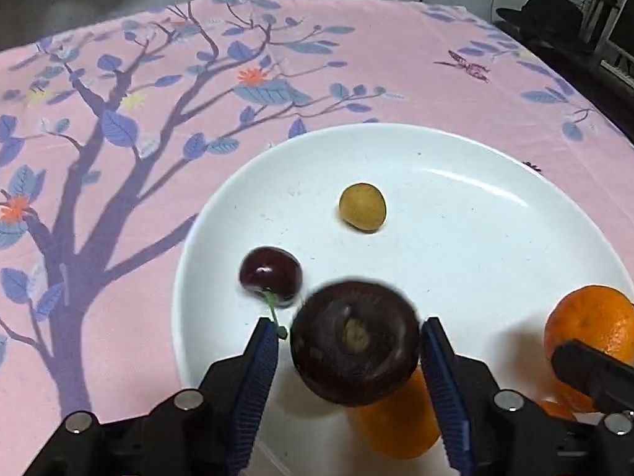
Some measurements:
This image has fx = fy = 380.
Q1. How far from the white plate at column 477, row 224 is the dark cherry at column 271, row 277? Spell it out.
A1. six inches

Q2. Is the dark purple plum or the dark cherry the nearer one?
A2. the dark purple plum

Q3. Tell me the distance between the pink tablecloth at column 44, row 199 and the dark purple plum at column 355, row 344. Spell it out.
A3. nine inches

Q4. Let's figure out how wide the small yellow-brown fruit is. Spell it out.
A4. one inch

